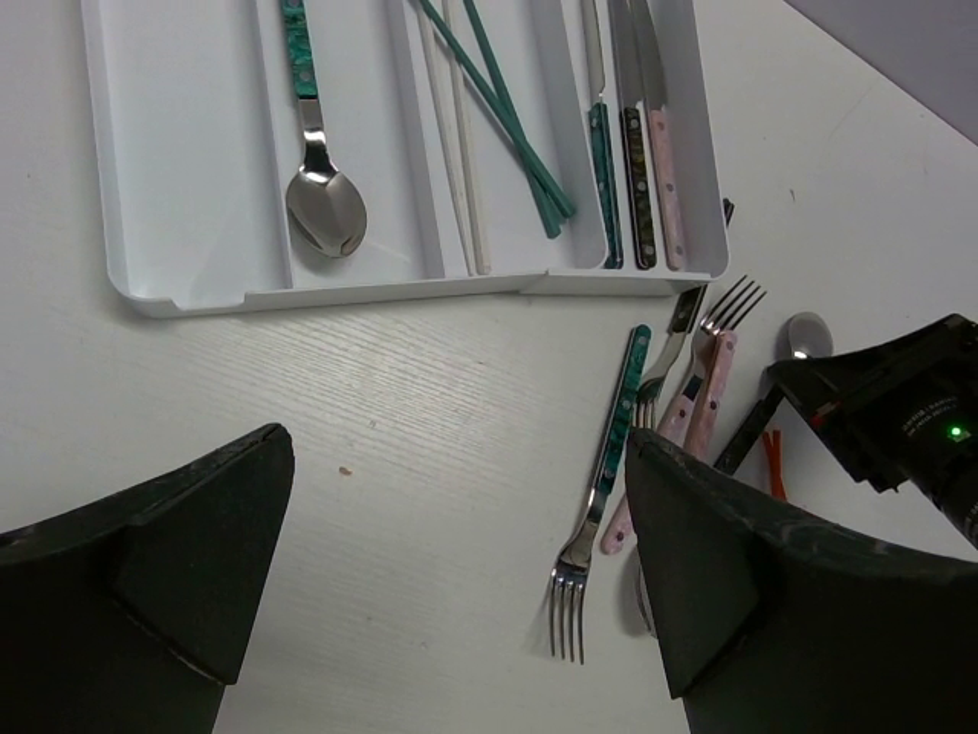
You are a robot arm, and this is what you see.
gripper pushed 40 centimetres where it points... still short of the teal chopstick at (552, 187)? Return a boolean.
false
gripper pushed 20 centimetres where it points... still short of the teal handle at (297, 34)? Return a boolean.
true
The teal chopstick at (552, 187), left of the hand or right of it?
right
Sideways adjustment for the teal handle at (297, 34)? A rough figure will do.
10 centimetres to the left
